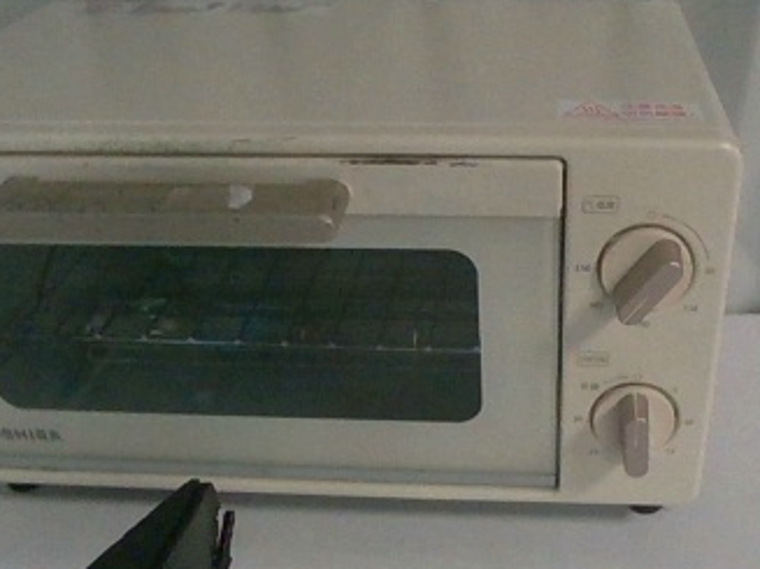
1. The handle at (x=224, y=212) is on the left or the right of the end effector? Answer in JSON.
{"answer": "left"}
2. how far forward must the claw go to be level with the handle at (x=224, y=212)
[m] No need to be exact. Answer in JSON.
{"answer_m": 0.22}
